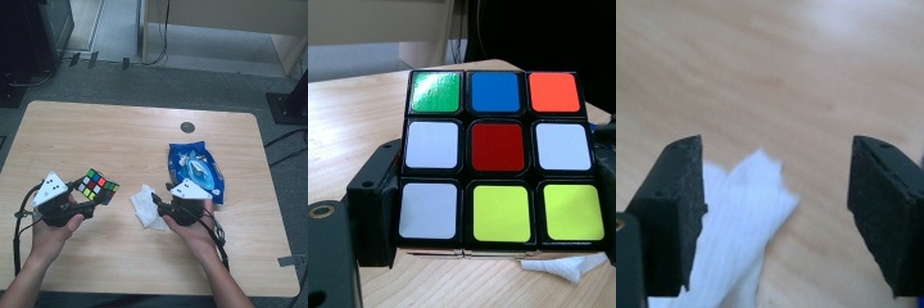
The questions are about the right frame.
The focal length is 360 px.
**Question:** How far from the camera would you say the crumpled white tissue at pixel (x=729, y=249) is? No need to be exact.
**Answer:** 16 cm

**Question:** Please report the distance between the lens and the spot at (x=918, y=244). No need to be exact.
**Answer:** 7 cm

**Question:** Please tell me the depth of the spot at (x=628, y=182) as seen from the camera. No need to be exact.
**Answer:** 19 cm

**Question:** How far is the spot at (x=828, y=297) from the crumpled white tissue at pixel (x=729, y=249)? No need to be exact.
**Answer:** 5 cm

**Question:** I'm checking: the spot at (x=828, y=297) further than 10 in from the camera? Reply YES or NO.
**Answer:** NO

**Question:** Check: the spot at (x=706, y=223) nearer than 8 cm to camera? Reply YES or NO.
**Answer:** NO

